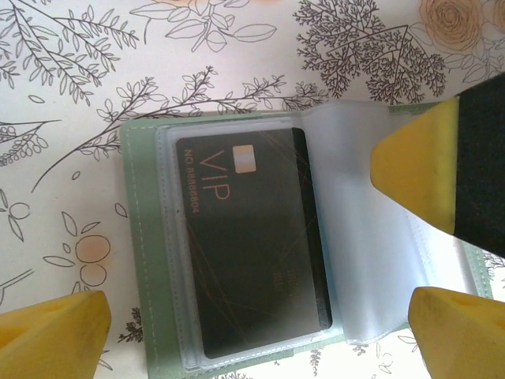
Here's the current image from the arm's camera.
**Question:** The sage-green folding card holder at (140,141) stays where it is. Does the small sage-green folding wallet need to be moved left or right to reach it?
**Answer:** left

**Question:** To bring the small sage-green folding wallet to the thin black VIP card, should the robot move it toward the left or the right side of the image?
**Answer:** left

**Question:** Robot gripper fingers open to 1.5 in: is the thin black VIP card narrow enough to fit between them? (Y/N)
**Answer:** N

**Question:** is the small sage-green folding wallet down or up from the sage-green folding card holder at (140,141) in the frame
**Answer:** down

